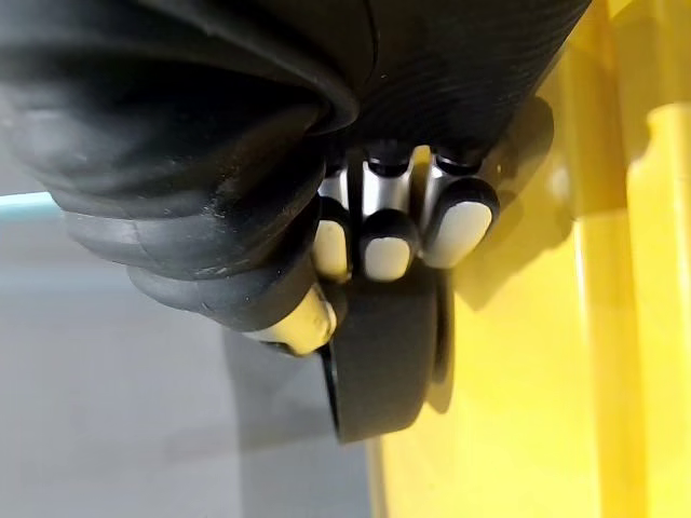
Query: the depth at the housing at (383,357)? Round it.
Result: Somewhere near 15cm.
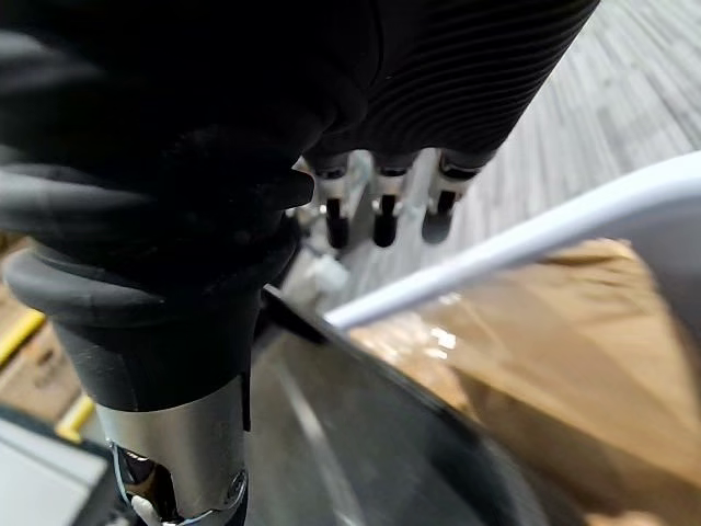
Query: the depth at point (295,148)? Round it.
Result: Somewhere near 6cm.
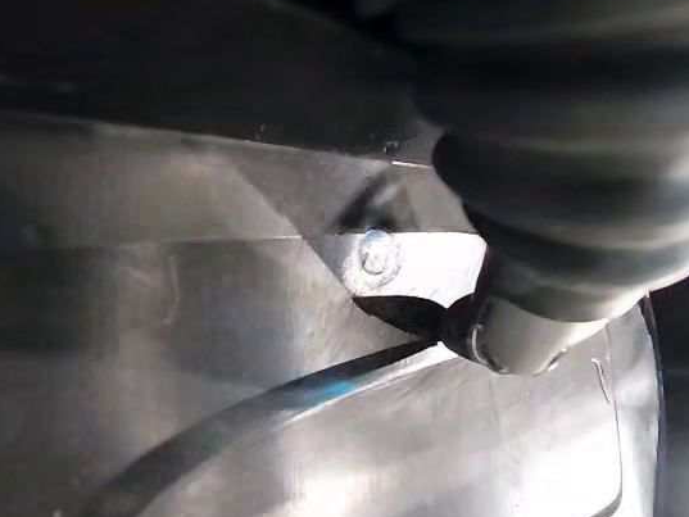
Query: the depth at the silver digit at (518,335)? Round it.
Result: Somewhere near 8cm.
